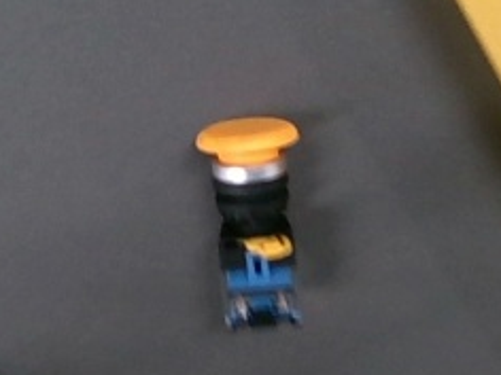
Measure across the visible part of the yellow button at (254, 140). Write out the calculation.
Physical size: about 3.7 cm
Endpoints: (196, 140), (296, 140)
Size in the image = 296 - 196 = 100 px
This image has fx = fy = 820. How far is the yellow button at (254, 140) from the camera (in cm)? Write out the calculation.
Distance = focal length * physical size / size in the image = 820 * 3.7 / 100 = 30.3 cm
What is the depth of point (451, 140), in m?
0.326
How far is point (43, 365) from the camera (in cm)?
36.8
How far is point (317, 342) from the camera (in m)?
0.358
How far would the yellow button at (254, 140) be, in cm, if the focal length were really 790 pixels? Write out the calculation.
Distance = focal length * physical size / size in the image = 790 * 3.7 / 100 = 29.2 cm
